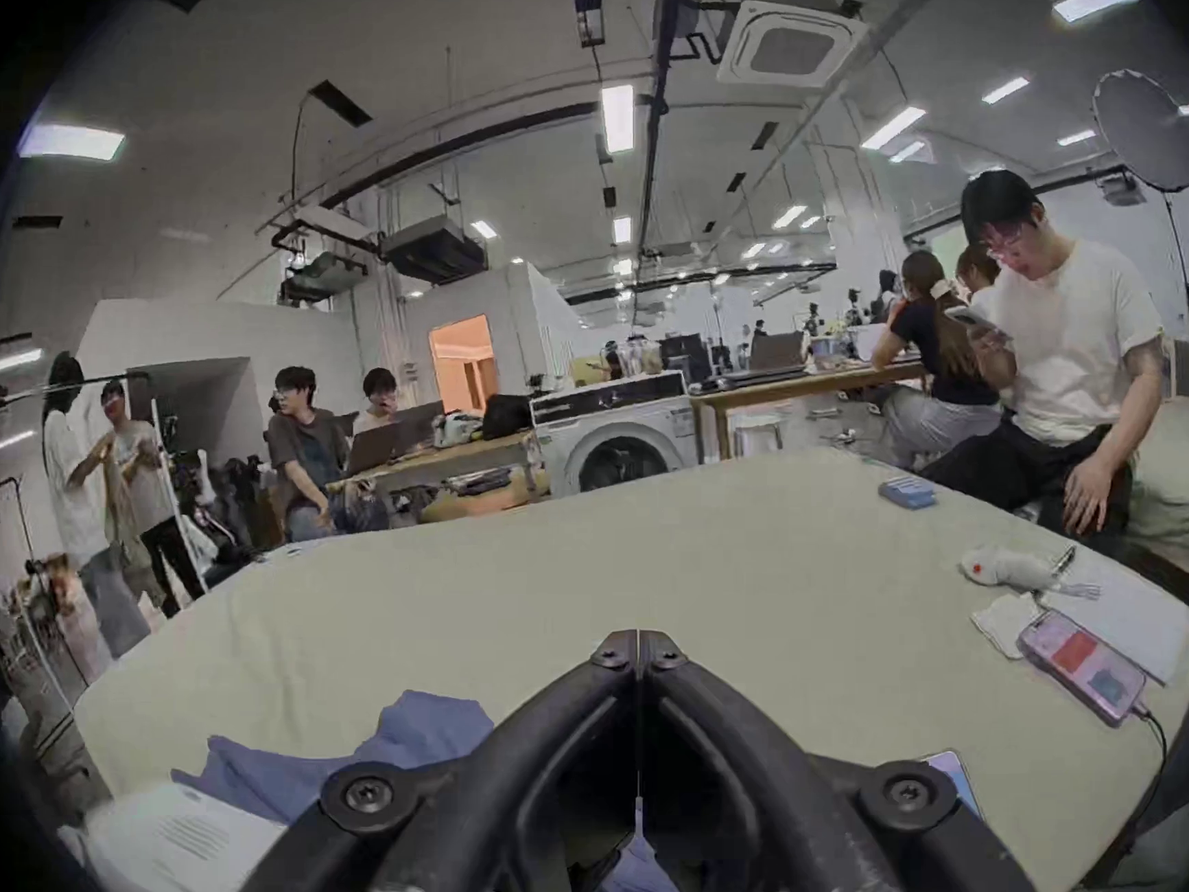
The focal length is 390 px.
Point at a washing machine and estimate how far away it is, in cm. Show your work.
Location: (615, 432)
Opposite edges: (540, 449), (692, 413)
Span in the image = √((692 − 540)² + (449 − 413)²) = 156 px
Physical span ≈ 58.4 cm
Depth = focal length × physical span ÷ span in the image = 390 × 58.4 ÷ 156 = 146.0 cm
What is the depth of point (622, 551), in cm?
68.3
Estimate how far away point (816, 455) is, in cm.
100.6
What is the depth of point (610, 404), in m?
1.41
